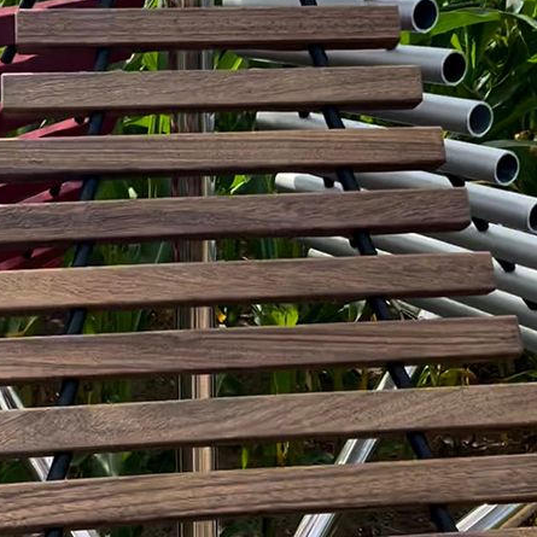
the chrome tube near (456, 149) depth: 2.4 metres
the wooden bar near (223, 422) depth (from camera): 2.0 metres
